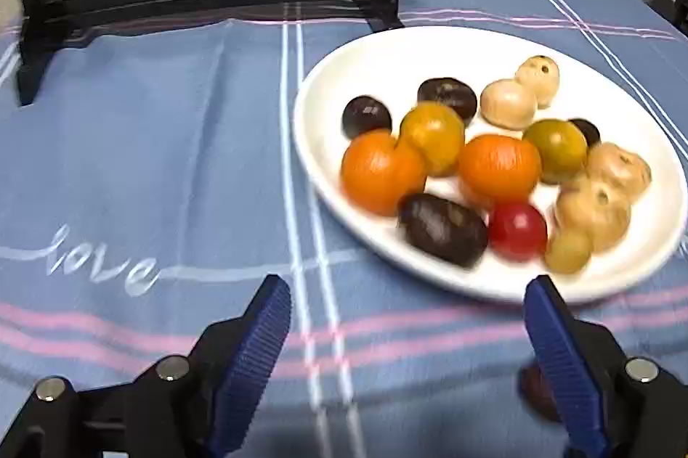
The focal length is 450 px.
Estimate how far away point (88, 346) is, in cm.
15.3
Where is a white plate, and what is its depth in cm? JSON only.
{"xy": [660, 170], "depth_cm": 27.0}
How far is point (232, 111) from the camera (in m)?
0.291
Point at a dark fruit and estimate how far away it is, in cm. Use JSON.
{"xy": [444, 229], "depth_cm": 19.6}
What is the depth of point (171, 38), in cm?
35.5
